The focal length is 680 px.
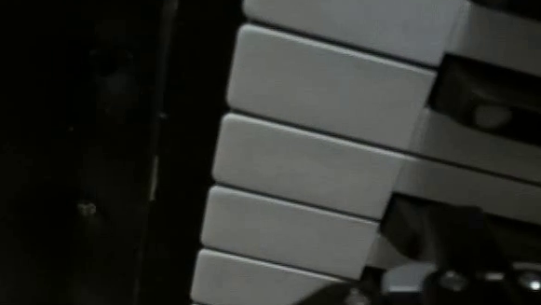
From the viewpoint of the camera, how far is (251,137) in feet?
0.58

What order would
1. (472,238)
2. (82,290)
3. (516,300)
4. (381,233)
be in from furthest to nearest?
(82,290), (381,233), (472,238), (516,300)

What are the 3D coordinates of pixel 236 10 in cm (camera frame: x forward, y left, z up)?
(16.4, 0.8, 3.3)

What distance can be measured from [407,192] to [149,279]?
9.7 cm

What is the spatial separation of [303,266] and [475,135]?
0.06 m

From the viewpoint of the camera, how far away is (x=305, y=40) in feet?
0.53

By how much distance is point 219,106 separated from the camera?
0.18 m

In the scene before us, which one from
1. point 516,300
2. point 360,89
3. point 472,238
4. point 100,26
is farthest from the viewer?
point 100,26

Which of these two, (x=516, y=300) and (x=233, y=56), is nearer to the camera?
(x=516, y=300)

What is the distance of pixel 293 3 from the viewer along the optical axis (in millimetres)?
157

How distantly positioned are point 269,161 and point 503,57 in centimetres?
6.4

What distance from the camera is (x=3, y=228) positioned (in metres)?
0.59

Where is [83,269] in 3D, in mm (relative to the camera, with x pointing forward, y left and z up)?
(598, 159, -100)

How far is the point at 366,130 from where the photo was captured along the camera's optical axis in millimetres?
172

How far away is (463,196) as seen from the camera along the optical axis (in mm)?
178

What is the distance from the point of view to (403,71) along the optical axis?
0.532 ft

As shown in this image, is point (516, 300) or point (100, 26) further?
point (100, 26)

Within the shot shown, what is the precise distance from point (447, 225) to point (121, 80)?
1.259ft

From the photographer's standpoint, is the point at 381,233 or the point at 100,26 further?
the point at 100,26

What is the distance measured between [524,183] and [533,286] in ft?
0.19

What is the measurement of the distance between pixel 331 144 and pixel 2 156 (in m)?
0.43

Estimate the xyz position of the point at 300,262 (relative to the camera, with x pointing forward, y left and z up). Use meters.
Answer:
(0.197, -0.009, -0.032)

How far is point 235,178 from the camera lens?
185 millimetres
